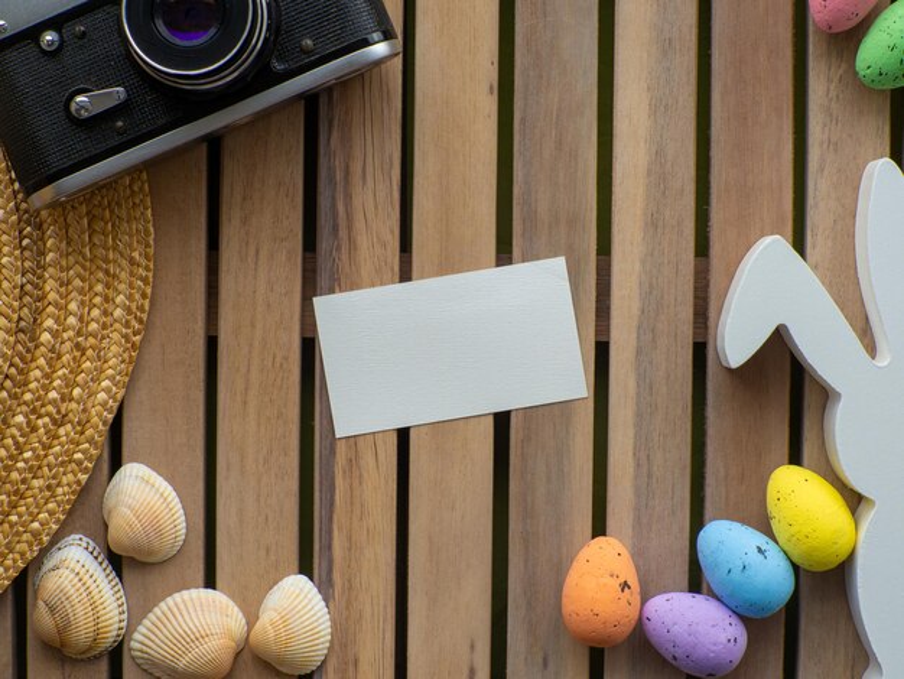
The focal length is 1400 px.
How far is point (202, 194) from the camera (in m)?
0.497
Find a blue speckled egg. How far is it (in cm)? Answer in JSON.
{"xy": [745, 568], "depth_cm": 48.3}
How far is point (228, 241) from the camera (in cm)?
49.8
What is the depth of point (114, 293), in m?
0.493
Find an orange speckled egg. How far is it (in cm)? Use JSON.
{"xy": [601, 594], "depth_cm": 48.3}
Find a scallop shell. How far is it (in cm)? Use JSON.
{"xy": [78, 600], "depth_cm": 48.6}
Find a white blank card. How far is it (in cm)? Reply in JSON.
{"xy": [449, 347], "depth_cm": 50.0}
